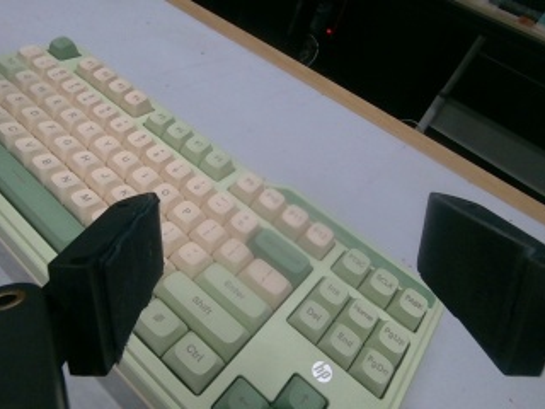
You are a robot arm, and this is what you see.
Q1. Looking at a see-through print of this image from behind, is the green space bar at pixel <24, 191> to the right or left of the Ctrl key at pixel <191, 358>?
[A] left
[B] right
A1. [B] right

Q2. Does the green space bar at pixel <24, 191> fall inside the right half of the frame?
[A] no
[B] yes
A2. [A] no

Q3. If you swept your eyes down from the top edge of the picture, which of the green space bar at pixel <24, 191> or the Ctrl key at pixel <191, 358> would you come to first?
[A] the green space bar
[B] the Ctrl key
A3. [A] the green space bar

